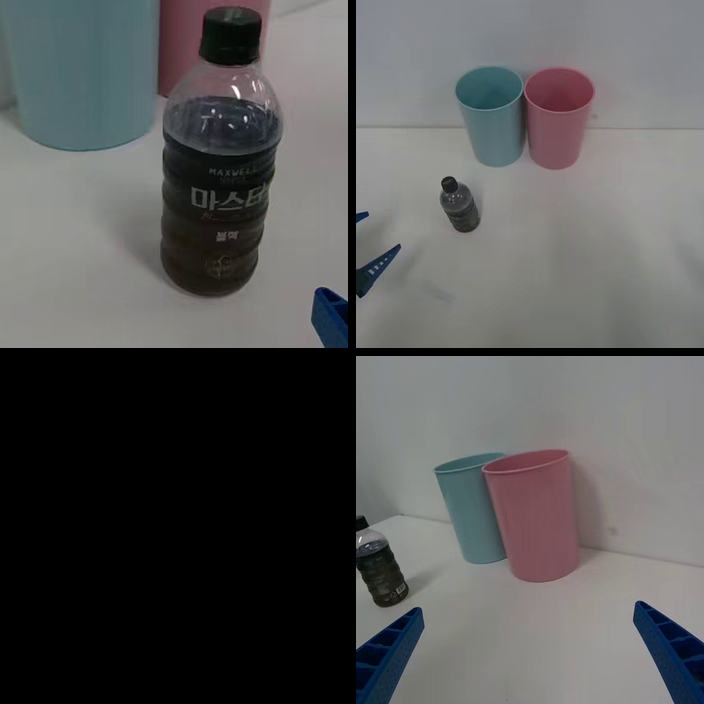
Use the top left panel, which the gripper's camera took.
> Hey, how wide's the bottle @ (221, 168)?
approx. 6.3 cm
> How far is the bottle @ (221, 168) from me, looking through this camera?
approx. 25.3 cm
